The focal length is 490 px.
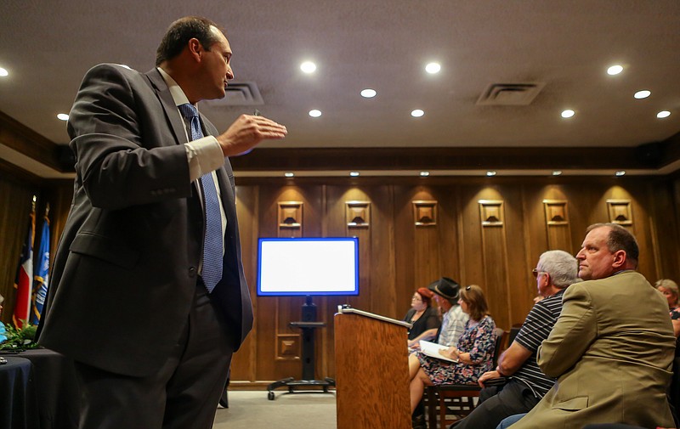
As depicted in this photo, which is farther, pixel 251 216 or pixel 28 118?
pixel 251 216

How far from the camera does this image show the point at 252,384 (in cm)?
635

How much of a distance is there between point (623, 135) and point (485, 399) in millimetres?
4956

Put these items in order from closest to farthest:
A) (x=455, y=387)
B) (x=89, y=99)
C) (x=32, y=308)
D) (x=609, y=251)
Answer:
(x=89, y=99) → (x=609, y=251) → (x=455, y=387) → (x=32, y=308)

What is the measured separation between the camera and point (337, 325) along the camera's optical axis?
3.17m

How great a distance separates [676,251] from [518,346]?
19.3ft

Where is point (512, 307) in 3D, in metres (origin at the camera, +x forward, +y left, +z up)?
(6.69, -2.36, -1.26)

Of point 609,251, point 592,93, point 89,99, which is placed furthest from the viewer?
point 592,93

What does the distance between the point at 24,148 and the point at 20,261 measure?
1.54 metres

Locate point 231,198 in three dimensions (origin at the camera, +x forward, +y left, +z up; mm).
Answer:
(1196, 264, 39)

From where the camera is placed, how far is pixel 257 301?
6562 millimetres

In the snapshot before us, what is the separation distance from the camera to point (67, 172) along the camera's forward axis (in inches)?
254

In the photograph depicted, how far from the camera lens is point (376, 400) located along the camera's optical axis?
9.77 ft

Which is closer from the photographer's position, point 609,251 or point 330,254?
point 609,251

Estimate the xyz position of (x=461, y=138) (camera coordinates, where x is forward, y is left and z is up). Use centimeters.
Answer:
(628, -155, 98)

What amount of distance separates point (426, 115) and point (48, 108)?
13.3ft

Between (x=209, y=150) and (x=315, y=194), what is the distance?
19.5 feet

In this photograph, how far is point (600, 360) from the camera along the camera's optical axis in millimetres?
1607

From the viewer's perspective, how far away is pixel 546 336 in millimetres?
2256

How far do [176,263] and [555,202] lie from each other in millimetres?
6925

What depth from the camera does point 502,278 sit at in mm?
6770

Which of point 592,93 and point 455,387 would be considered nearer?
point 455,387

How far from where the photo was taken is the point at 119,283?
2.87ft
